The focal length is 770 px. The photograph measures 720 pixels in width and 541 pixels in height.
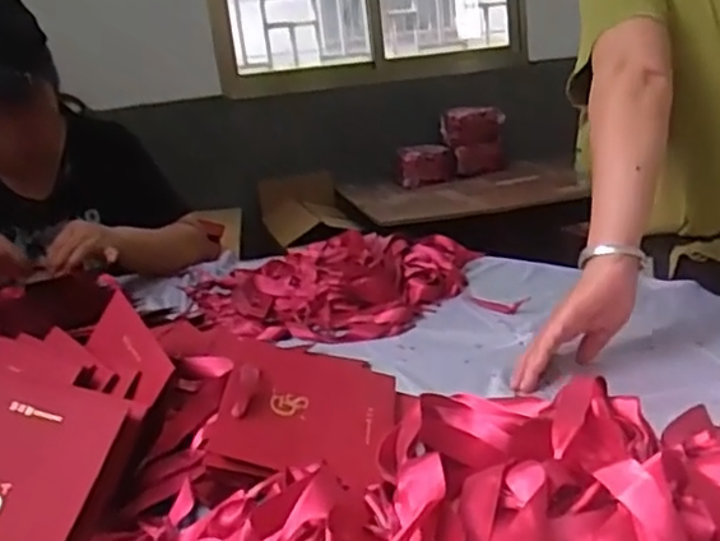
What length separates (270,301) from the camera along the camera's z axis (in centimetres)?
100.7

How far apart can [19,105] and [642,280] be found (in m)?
0.975

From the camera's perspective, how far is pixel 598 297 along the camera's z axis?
725 mm

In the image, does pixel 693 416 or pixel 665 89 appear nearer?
pixel 693 416

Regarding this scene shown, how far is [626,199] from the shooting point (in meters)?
0.741

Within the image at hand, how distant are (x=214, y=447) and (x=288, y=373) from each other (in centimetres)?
10.7

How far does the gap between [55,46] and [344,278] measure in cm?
198.2

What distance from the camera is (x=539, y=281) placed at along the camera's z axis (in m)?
1.057

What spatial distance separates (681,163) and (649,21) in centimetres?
18.6

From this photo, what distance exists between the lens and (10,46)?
120.8cm

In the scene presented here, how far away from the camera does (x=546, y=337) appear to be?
2.357ft

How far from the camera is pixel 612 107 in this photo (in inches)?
31.38

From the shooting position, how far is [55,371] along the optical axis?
2.173ft

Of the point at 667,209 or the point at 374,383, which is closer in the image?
the point at 374,383

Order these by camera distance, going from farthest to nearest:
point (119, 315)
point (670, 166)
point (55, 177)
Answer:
point (55, 177) > point (670, 166) > point (119, 315)

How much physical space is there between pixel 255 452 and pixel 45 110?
2.903 ft

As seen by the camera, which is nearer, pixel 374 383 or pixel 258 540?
pixel 258 540

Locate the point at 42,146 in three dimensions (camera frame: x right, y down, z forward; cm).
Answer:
(-51.4, -20.1, 128.2)

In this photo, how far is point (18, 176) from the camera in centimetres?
128.4

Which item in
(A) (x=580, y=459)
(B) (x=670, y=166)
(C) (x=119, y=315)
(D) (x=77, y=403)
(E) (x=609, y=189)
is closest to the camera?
(A) (x=580, y=459)

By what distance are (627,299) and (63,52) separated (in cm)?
236.1

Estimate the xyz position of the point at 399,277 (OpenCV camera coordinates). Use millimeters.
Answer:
(52, 9, 1019)

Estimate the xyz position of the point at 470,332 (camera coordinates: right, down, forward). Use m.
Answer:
(0.129, 0.072, 0.892)
